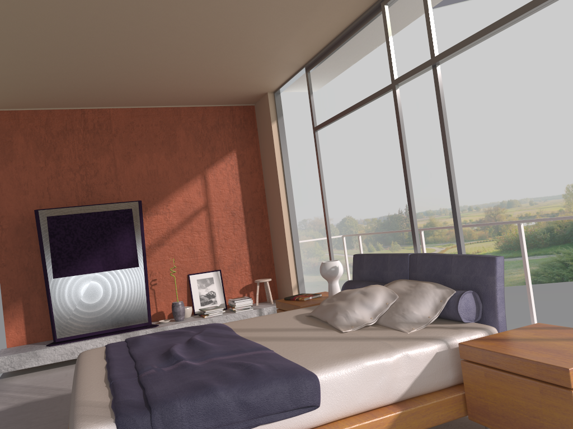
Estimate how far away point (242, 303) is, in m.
6.602
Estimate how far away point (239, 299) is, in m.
6.615
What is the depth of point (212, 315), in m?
6.474
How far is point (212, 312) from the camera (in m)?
6.476
